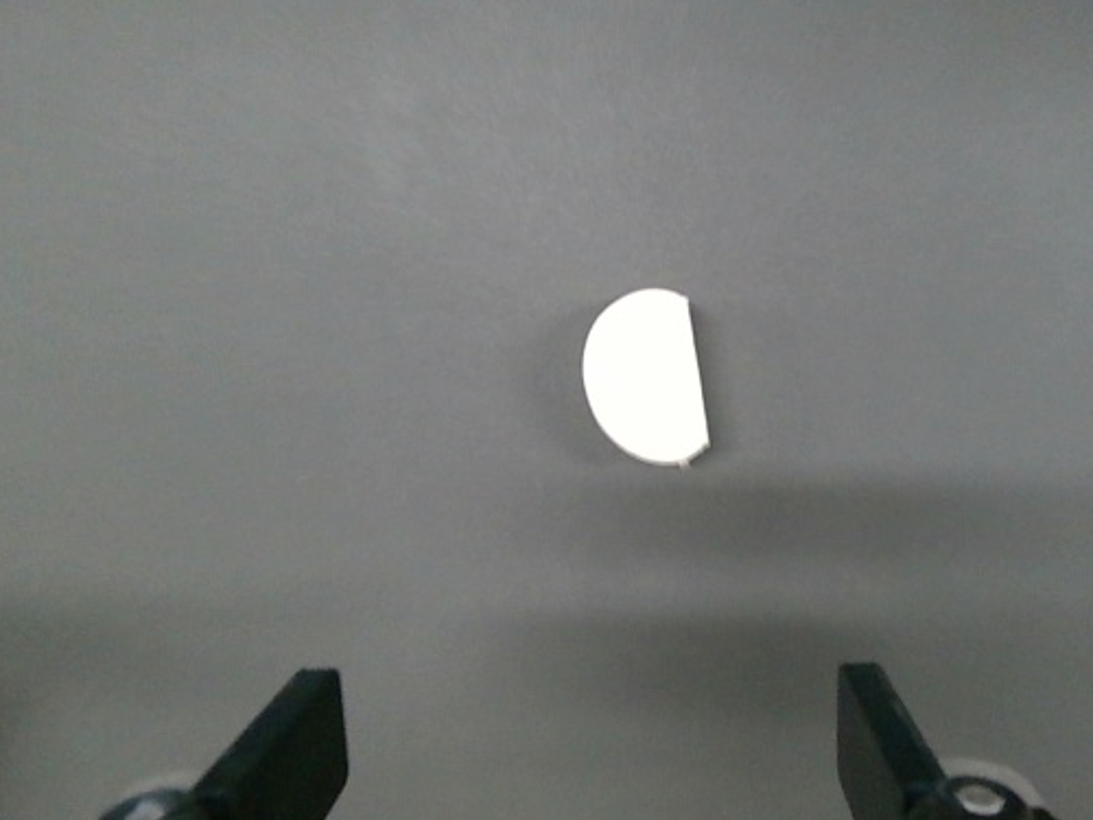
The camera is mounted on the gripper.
To grasp the bun at (643,381), the gripper must open about 5 cm.
In real life, the bun at (643,381) is about 7 cm long.
